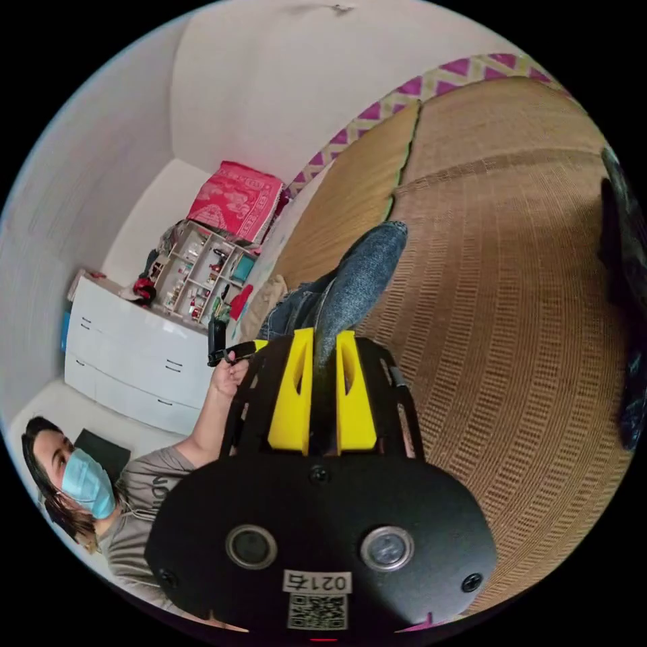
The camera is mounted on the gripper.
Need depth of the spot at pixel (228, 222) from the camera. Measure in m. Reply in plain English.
It's 2.32 m away.

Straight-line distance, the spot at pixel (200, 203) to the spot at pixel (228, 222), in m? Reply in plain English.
I'd say 0.57 m.

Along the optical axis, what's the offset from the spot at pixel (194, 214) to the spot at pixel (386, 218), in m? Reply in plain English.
I'd say -1.69 m.

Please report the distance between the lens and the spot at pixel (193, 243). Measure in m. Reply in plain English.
I'd estimate 2.45 m.

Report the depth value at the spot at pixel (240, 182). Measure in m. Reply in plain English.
2.24 m or so.

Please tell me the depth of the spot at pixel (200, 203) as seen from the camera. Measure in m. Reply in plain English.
Its depth is about 2.11 m.

